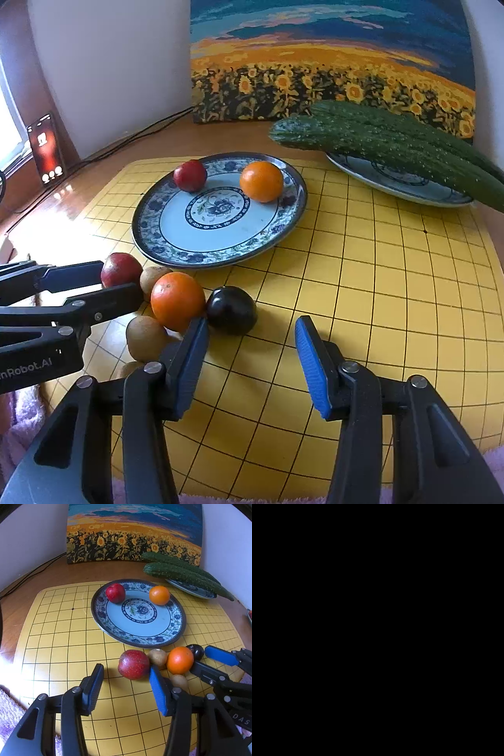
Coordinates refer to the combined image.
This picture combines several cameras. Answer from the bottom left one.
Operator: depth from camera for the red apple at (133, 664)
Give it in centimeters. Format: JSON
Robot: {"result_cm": 10}
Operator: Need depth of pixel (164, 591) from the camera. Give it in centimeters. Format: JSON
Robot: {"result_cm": 17}
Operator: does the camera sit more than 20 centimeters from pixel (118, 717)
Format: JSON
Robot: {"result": false}
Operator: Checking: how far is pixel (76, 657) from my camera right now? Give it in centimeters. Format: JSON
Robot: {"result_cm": 13}
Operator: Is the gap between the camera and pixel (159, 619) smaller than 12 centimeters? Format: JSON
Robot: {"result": false}
